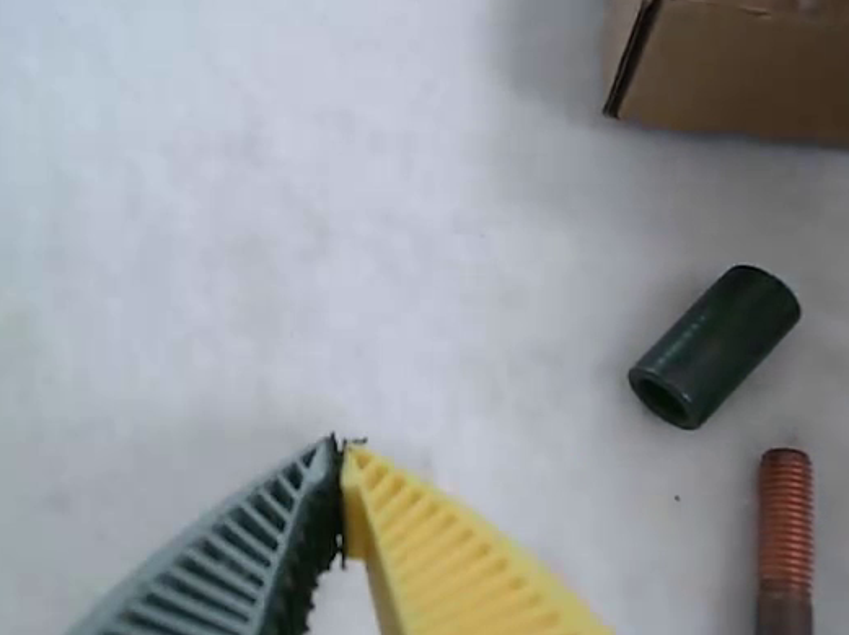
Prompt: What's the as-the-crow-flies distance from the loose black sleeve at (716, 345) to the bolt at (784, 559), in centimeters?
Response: around 4.2 cm

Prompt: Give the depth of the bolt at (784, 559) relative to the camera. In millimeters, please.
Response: around 142 mm

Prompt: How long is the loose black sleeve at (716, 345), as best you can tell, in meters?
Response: around 0.037 m

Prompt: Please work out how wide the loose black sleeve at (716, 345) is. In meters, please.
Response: around 0.017 m

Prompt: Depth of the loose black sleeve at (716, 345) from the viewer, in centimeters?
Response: around 14.9 cm

